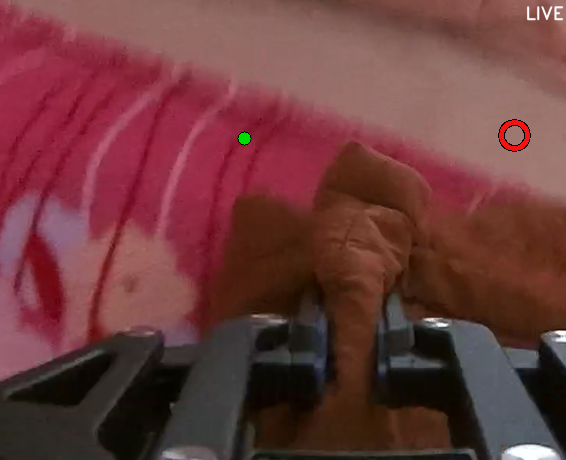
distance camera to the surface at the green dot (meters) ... 0.289
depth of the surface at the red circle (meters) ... 0.421
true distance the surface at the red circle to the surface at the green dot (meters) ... 0.238
